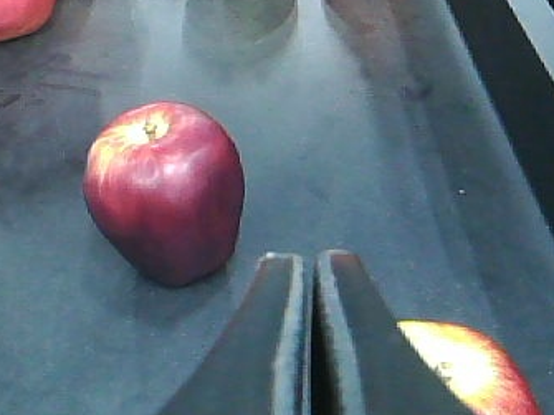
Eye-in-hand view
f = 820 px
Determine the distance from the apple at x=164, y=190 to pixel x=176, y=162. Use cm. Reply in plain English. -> Between the apple at x=164, y=190 and pixel x=176, y=162, the distance is 1.3 cm.
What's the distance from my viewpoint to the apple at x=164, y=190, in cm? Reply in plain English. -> Along the camera's viewing axis, the apple at x=164, y=190 is 36.1 cm out.
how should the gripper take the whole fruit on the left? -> open wide, grip its sides gently
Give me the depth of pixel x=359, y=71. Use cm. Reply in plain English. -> Relative to the camera, pixel x=359, y=71 sits at a depth of 54.7 cm.
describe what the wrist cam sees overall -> A dark, slightly shiny surface with a whole dark red apple on the left and a red and yellow one partly cut off at the bottom right. The gripper's two fingers come in from the bottom, close together. Another red item and the bases of a couple of objects are cut off along the top edge.
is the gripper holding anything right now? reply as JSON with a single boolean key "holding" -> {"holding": false}
